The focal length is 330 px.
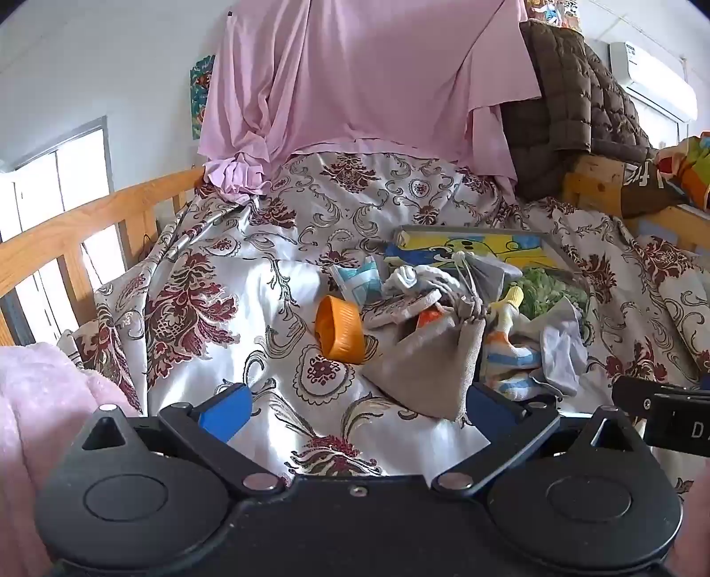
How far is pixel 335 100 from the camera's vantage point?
104.6 centimetres

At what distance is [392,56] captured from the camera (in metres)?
1.003

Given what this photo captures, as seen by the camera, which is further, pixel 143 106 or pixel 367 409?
pixel 143 106

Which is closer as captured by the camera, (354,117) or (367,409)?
(367,409)

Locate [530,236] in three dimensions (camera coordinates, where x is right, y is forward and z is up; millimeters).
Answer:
(409, 705, 166)

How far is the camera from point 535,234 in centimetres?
69.9

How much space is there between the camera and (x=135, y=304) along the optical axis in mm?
330

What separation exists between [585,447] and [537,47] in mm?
1188

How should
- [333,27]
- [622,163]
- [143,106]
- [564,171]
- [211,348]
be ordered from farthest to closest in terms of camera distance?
1. [143,106]
2. [333,27]
3. [564,171]
4. [622,163]
5. [211,348]

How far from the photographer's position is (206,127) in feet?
3.464

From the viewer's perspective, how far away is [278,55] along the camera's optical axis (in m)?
0.984

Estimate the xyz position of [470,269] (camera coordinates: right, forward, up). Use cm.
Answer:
(15.0, 43.0, 4.9)

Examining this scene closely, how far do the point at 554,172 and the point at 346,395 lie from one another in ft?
3.114

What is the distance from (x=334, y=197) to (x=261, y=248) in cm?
33.5

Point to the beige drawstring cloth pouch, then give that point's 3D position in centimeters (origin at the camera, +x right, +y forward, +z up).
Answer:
(426, 360), at (6.5, 31.1, -5.2)

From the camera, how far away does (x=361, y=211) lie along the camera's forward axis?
770 mm

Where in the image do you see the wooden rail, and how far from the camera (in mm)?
(89, 227), 383 mm

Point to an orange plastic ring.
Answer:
(340,329)

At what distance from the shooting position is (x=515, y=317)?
12.65 inches

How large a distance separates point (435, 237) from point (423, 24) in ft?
3.216
